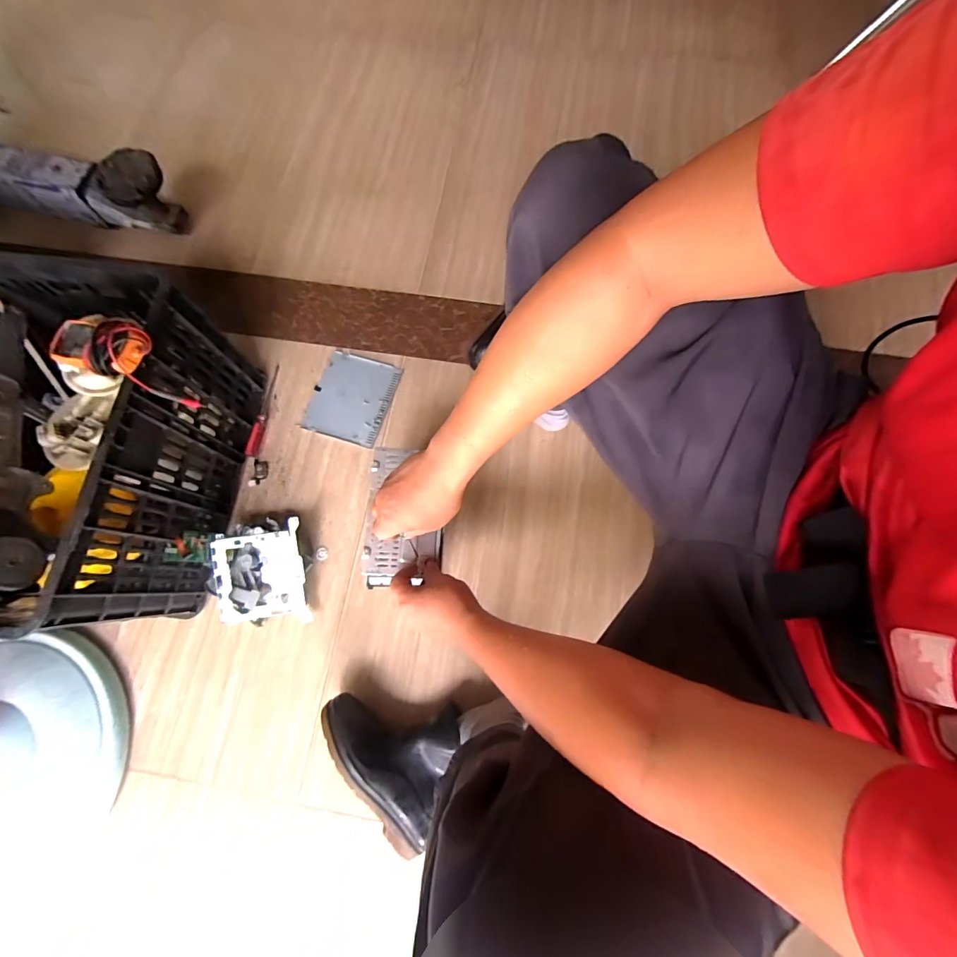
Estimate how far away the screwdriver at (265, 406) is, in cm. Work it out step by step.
Edge pixels: (278, 365), (250, 459)
Real size across the line of sight ≈ 19.2 cm
Apparent size = √((278 − 250)² + (459 − 365)²) = 98 px
Focal length ≈ 410 px
Depth = focal length × real size / apparent size = 410 × 19.2 / 98 = 80.3 cm
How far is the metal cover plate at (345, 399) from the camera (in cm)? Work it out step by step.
Edge pixels: (366, 357), (336, 439)
Real size across the line of sight ≈ 17.5 cm
Apparent size = √((366 − 336)² + (439 − 357)²) = 87 px
Depth = focal length × real size / apparent size = 410 × 17.5 / 87 = 82.5 cm
